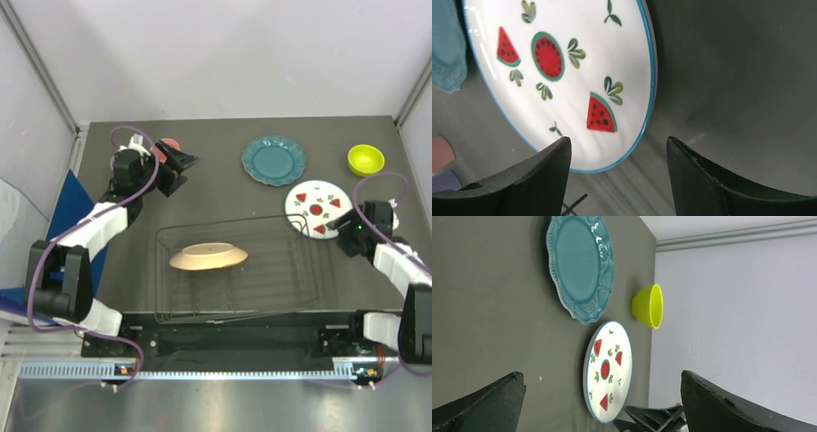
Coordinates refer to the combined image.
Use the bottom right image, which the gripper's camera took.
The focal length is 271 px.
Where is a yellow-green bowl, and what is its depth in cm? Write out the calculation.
Location: (649, 305)
Edges: (647, 286), (647, 326)
Apparent size = 326 - 286 = 40 px
Real size ~ 9.5 cm
Depth = focal length * real size / apparent size = 271 * 9.5 / 40 = 64.4 cm
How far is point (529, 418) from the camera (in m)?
0.372
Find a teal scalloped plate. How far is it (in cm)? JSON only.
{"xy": [580, 257], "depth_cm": 45.4}
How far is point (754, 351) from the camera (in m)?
0.744
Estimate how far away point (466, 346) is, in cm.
28.2
